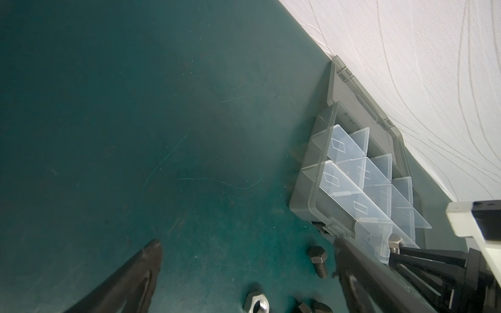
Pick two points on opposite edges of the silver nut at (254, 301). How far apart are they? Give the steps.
Real span ≈ 2.4 cm
Edges: (245, 301), (268, 301)
Span in the image = 268 − 245 = 23 px
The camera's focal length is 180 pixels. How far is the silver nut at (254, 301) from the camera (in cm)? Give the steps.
Distance from the camera = focal length × real span ÷ span in the image = 180 × 2.4 ÷ 23 = 18.8 cm
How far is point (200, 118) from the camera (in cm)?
21.4
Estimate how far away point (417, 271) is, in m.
0.232
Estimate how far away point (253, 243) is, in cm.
20.7
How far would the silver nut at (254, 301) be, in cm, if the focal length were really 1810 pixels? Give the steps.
Distance from the camera = focal length × real span ÷ span in the image = 1810 × 2.4 ÷ 23 = 188.9 cm
